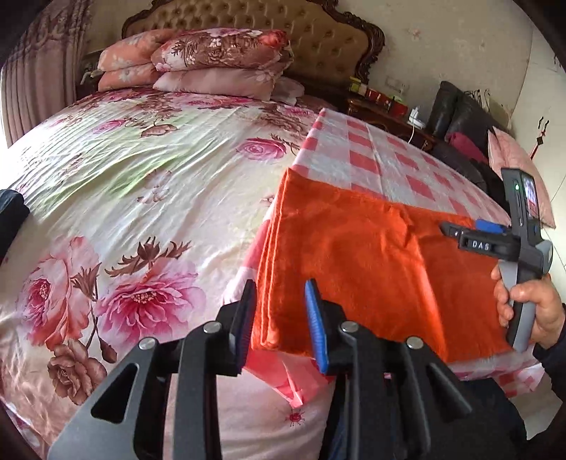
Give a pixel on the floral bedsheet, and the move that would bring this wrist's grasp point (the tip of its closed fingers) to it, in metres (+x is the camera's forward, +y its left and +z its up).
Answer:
[123, 197], offset (0.162, 0.267, 0.093)

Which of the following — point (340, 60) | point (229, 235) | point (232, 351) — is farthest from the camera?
point (340, 60)

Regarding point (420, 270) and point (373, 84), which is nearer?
point (420, 270)

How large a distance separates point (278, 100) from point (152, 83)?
2.229 feet

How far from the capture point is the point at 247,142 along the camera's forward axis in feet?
1.595

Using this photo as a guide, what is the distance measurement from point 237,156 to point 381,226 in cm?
34.5

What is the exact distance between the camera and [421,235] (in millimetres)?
186

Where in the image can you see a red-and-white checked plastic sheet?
(371, 155)

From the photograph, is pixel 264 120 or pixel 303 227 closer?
pixel 303 227

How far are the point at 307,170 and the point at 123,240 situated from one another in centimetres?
26.2

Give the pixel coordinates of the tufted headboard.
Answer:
[311,32]

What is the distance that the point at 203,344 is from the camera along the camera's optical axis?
63 millimetres

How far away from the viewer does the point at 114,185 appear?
1.002ft

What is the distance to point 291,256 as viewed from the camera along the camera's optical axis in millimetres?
146

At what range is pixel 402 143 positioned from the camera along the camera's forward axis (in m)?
0.442

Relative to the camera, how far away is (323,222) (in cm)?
17.4

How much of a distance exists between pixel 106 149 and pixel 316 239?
0.549 metres

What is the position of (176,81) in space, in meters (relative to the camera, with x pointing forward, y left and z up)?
(0.715, 0.475, 0.675)

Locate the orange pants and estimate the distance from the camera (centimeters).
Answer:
(360, 268), 15.1 centimeters

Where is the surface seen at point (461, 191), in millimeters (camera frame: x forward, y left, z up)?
(367, -412, 95)

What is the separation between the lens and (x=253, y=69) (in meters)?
0.701
